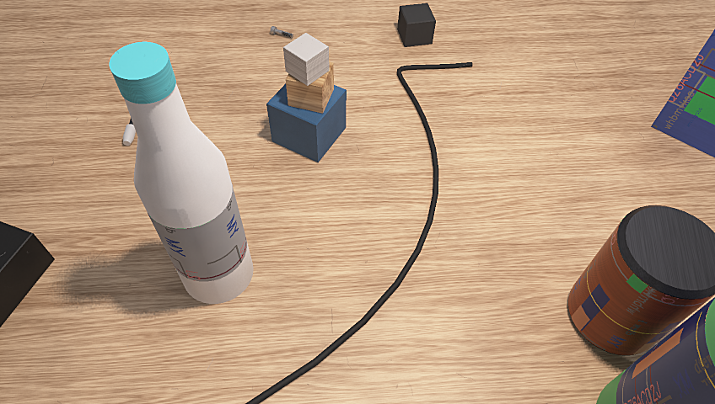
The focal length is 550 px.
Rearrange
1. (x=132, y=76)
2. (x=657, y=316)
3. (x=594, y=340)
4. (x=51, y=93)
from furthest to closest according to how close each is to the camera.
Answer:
1. (x=51, y=93)
2. (x=594, y=340)
3. (x=657, y=316)
4. (x=132, y=76)

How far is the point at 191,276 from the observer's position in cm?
42.2

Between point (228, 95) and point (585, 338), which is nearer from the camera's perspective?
point (585, 338)

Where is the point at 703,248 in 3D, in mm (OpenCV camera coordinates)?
(233, 32, 373)

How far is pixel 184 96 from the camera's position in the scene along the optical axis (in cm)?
60.1

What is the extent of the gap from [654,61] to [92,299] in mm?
652

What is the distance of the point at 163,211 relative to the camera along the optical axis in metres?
0.352

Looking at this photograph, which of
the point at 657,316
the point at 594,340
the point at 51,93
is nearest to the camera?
the point at 657,316

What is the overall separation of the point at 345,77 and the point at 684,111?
352 millimetres

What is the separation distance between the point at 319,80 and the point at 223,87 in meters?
0.166

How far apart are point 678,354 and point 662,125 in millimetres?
347

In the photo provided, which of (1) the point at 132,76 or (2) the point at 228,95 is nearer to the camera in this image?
(1) the point at 132,76

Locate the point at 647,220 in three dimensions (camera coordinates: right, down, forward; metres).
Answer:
(0.202, 0.013, 0.386)

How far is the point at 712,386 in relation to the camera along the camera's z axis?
282 millimetres

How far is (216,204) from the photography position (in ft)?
1.195

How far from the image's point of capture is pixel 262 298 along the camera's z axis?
46.4cm

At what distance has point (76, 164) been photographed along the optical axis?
54.2 centimetres

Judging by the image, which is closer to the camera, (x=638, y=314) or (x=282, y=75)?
(x=638, y=314)

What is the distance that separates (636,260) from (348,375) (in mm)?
222

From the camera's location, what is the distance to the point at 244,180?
1.758 ft

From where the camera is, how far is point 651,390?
13.22 inches

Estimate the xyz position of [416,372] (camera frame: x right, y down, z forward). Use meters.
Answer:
(0.046, 0.133, 0.430)

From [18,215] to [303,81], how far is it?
0.289m
